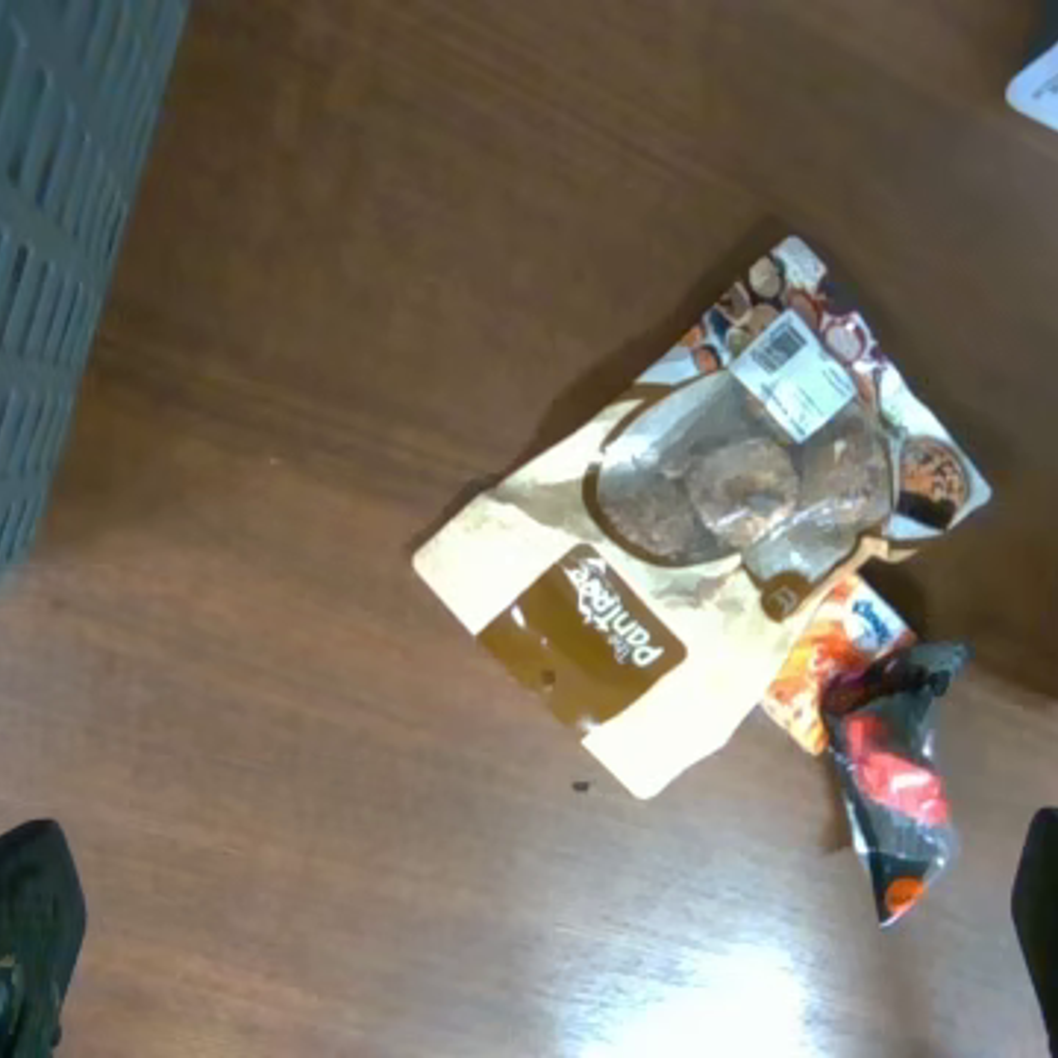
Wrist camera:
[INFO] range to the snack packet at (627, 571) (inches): 17
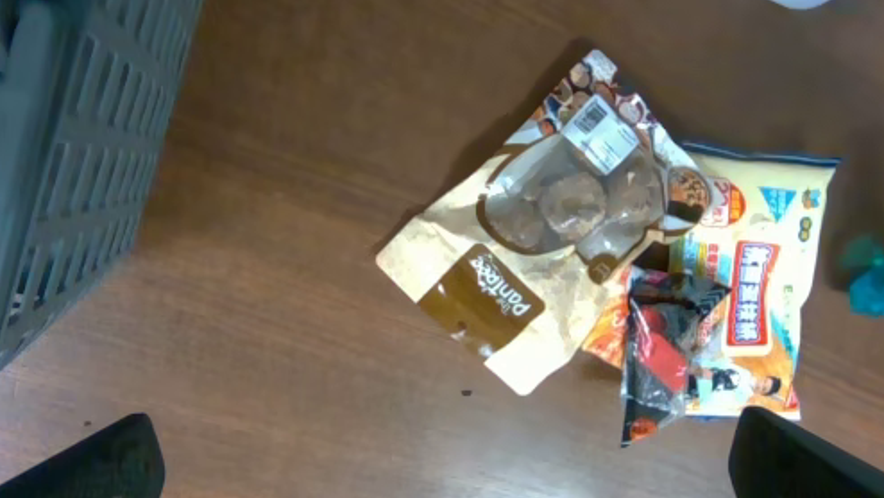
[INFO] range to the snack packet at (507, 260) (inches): 16
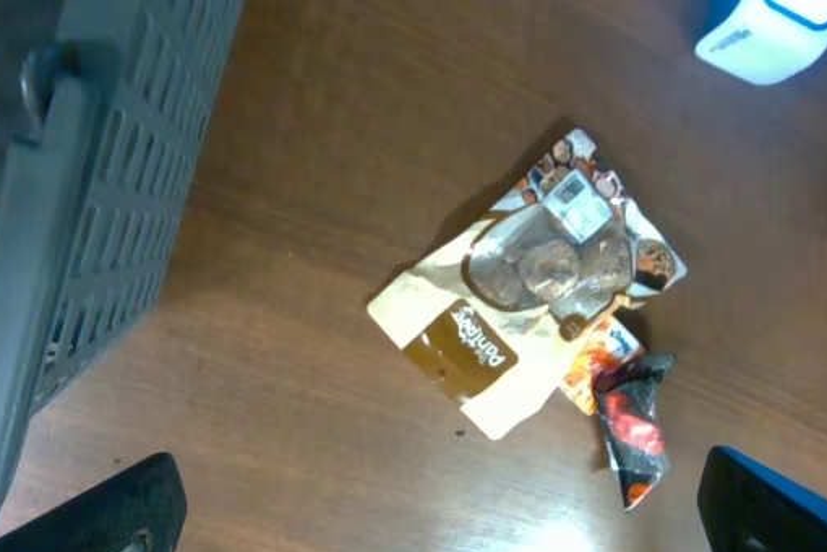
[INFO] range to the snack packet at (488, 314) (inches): 16
